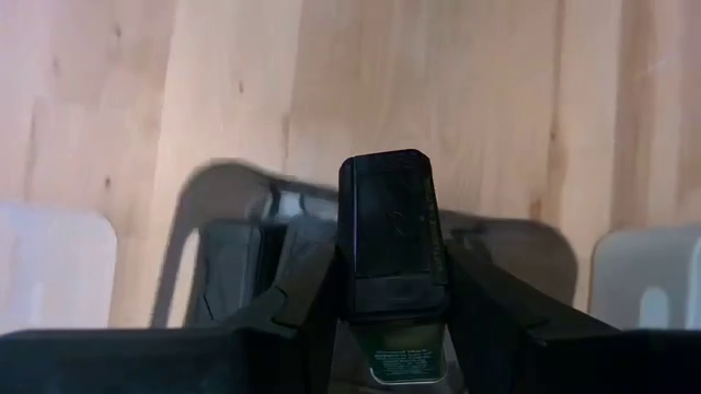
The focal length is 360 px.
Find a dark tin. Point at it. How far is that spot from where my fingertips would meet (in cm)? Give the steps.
Where the fingertips would meet: pixel (386, 262), depth ~ 11.0 cm
Dark tin: pixel (386, 213), depth ~ 10.5 cm
Ahead = object depth - fingertip depth = 10.5 - 11.0 = -0.5 cm
Right of the fingertips ~ 0.0 cm
Down from the fingertips ~ -1.5 cm
Straight-line distance = sqrt(ahead**2 + right**2 + down**2) = sqrt((-0.5)**2 + 0.0**2 + (-1.5)**2) = 1.6 cm
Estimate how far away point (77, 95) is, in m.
0.255
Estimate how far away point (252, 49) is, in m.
0.258
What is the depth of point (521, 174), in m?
0.252
